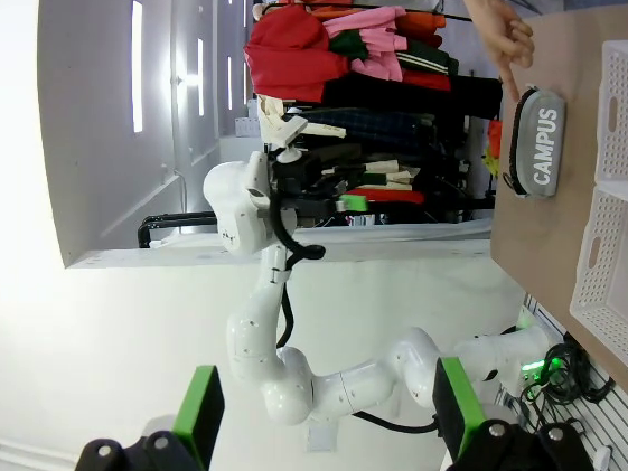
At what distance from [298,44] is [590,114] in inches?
51.81

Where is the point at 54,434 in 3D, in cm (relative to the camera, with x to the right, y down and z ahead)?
(-178.8, 132.5, 212.5)

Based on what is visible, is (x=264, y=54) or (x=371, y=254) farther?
(x=371, y=254)

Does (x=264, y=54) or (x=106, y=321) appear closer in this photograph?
(x=264, y=54)

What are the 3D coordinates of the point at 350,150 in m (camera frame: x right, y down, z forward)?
(0.164, -0.382, 1.790)

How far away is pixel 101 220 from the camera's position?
230.0 cm

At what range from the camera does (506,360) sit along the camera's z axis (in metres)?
0.874

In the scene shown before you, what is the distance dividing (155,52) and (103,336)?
2.439 metres

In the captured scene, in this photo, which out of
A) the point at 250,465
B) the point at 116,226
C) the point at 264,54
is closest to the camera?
the point at 264,54

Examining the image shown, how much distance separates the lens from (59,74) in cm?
169.7

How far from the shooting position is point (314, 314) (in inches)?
78.28

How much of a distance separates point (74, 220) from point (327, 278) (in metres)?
1.414

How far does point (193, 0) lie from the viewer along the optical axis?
13.374 feet

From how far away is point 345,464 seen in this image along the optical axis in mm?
2289

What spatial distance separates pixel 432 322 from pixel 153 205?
7.905 ft

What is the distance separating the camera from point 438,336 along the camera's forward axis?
2.082 meters

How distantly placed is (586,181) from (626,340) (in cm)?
28.2

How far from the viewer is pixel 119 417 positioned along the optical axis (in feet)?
6.872

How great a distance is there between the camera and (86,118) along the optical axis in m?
2.052

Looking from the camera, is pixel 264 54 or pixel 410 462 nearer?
pixel 264 54

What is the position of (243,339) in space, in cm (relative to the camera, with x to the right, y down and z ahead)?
(-13.9, 20.3, 77.1)

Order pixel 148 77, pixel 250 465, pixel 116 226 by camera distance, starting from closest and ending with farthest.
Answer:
pixel 250 465 → pixel 116 226 → pixel 148 77

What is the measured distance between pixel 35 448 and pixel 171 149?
2.933m
